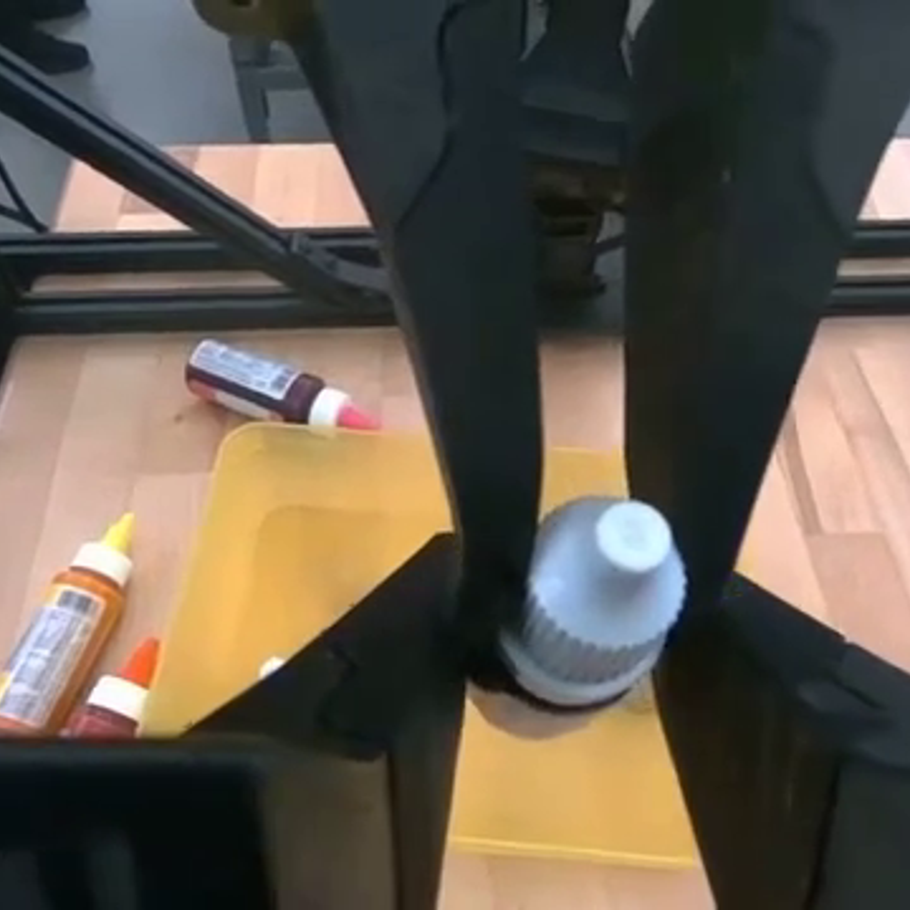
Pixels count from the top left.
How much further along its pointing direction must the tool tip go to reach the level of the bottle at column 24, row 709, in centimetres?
~20.3 centimetres.

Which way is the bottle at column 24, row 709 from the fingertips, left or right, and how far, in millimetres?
Left: 211 millimetres.

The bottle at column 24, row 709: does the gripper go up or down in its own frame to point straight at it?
Down.

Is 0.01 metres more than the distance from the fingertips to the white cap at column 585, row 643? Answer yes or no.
No.

